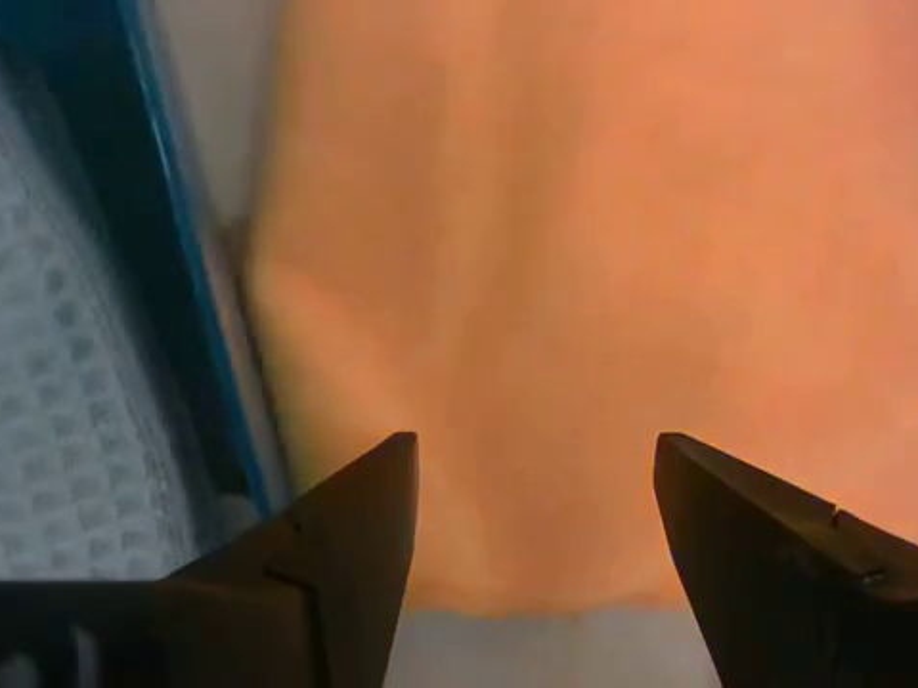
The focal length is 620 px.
1. Before approaching the orange cloth at [643, 216], how far must I move horizontally and vertically to be lined up, in centimeters? Answer in JSON. Count right and down as positive.
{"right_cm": 3.2, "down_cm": -3.1}
